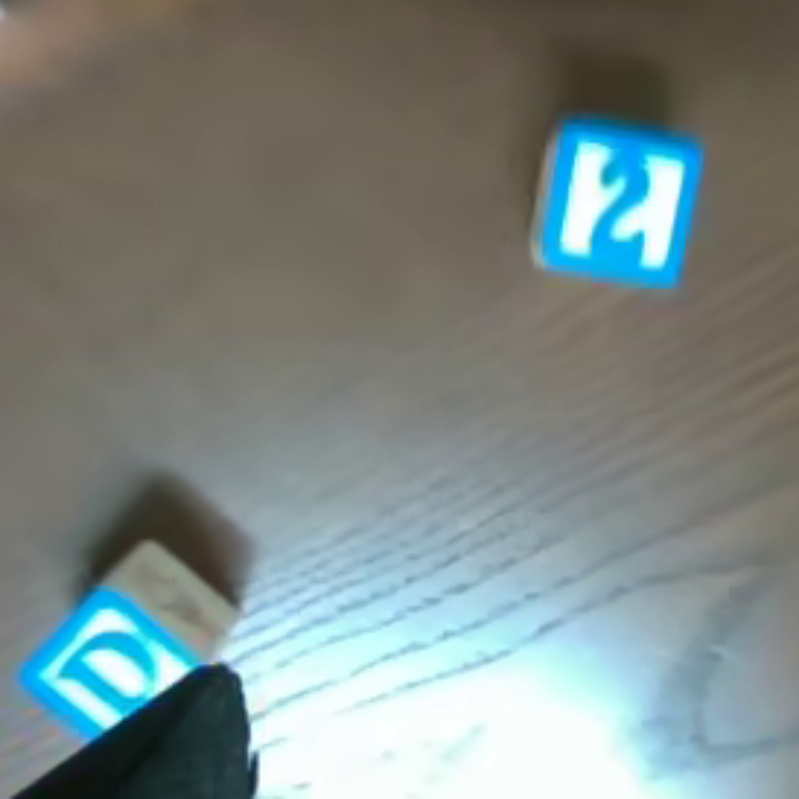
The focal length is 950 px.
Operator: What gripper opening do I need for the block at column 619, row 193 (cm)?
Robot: approximately 3.0 centimetres
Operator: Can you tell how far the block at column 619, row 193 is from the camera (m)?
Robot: approximately 0.190 metres
